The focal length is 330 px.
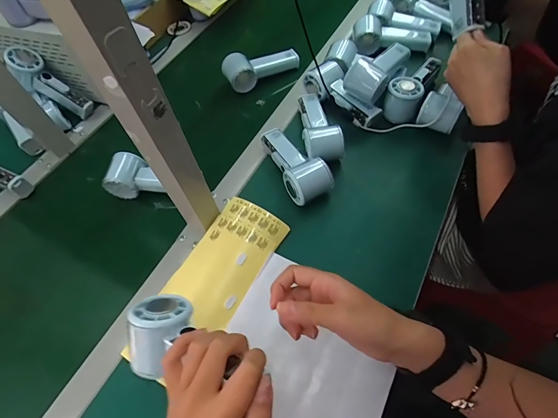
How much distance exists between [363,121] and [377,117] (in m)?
0.025

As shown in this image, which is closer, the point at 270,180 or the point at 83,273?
the point at 270,180

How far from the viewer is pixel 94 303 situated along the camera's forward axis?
99.2 centimetres

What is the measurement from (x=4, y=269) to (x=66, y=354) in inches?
11.52

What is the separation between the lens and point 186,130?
618mm

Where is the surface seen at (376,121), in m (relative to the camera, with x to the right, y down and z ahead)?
(0.170, -0.153, 0.572)

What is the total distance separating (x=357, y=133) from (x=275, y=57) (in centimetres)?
25.4

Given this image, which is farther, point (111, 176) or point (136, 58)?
point (111, 176)

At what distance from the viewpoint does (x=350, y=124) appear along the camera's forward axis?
557mm

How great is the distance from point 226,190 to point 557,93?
470mm

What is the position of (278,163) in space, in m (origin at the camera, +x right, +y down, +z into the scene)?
(0.000, -0.072, 0.523)

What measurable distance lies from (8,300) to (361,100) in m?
0.977

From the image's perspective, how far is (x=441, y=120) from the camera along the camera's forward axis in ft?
1.733

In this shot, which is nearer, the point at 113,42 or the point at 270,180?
the point at 113,42

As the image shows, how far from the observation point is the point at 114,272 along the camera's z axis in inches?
40.31

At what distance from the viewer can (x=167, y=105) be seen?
1.069 ft

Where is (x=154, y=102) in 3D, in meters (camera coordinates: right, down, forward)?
(-0.118, -0.101, 0.311)

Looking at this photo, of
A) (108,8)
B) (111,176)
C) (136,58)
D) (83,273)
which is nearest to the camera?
(108,8)

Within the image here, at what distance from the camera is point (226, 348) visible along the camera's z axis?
0.252 metres

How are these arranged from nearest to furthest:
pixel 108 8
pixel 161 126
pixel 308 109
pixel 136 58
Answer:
1. pixel 108 8
2. pixel 136 58
3. pixel 161 126
4. pixel 308 109

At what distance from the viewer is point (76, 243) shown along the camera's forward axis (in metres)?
0.967

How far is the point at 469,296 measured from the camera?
656 millimetres

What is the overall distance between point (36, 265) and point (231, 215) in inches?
29.23
